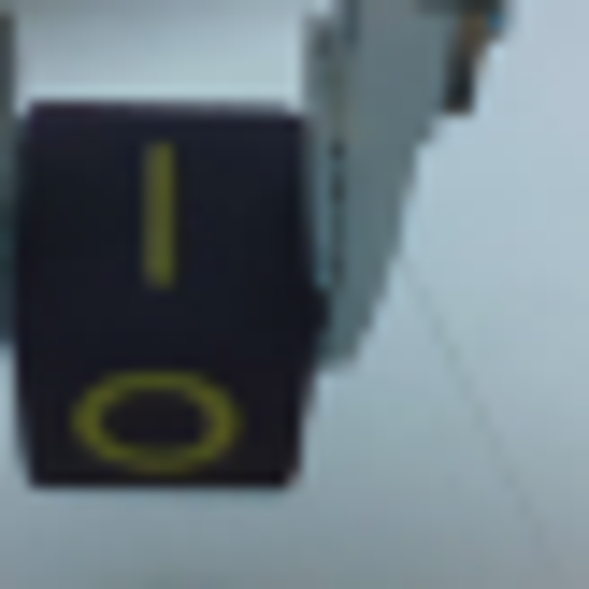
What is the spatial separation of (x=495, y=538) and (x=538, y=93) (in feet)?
0.337

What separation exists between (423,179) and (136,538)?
98mm

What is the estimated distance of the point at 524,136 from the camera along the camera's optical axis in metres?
0.325

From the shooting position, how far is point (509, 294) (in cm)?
30.6

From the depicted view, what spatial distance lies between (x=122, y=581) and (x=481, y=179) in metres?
0.114

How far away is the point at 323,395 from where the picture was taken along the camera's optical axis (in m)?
0.290

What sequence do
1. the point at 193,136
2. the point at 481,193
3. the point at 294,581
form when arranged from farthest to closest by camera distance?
the point at 481,193 > the point at 294,581 > the point at 193,136

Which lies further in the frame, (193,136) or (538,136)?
(538,136)

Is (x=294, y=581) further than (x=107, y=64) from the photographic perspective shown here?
No

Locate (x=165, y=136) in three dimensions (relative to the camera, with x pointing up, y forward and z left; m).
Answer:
(0.020, 0.189, 0.016)

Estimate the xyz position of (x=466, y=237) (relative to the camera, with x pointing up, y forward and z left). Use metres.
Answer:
(0.012, 0.311, -0.035)

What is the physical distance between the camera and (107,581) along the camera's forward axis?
0.268 meters

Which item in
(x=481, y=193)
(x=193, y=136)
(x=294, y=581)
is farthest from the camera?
(x=481, y=193)

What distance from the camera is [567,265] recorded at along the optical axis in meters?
0.311

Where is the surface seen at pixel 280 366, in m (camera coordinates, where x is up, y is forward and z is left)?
(-0.009, 0.187, 0.002)

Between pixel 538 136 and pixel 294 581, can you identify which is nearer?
pixel 294 581

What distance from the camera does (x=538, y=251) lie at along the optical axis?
312 mm

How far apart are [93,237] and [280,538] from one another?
0.109 m

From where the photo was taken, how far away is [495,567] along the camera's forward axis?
27.9cm

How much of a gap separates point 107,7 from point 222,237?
155 mm

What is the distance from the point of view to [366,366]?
0.294 m

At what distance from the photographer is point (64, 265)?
0.180 meters

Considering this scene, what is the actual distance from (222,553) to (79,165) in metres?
0.108
